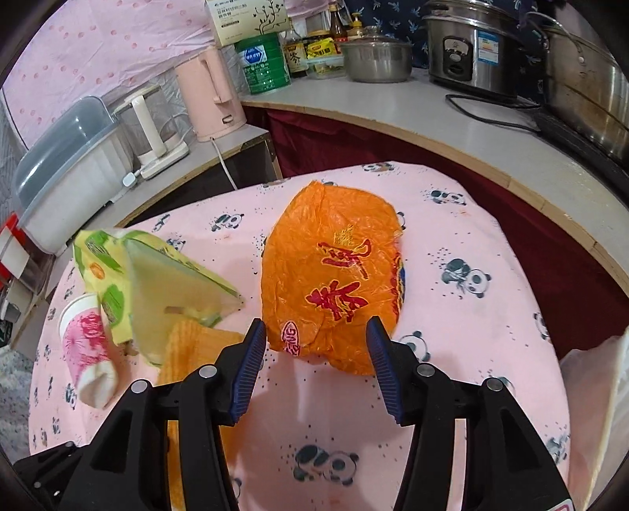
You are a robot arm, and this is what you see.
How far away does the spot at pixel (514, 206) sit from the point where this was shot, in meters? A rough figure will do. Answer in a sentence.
In camera coordinates, the spot at pixel (514, 206) has a depth of 0.20 meters.
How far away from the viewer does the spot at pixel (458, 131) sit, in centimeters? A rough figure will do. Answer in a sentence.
The spot at pixel (458, 131) sits 24 centimeters from the camera.
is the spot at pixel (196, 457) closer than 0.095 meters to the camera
yep
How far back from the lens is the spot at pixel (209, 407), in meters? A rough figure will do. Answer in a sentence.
The distance from the camera to the spot at pixel (209, 407) is 0.06 meters.
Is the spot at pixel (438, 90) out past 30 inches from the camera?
nope
